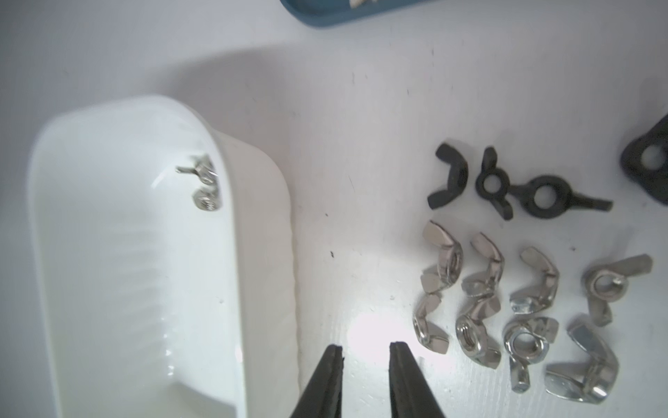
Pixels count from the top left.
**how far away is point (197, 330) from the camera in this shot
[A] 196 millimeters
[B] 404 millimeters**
A

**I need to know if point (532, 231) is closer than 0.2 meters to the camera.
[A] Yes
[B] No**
A

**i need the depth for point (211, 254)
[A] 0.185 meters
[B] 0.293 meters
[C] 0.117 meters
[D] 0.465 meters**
A

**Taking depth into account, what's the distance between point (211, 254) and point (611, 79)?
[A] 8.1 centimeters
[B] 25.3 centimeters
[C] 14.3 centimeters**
B

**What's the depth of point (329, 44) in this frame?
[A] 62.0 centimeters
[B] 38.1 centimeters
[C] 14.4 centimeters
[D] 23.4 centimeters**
C

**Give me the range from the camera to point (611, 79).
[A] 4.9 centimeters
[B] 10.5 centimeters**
B

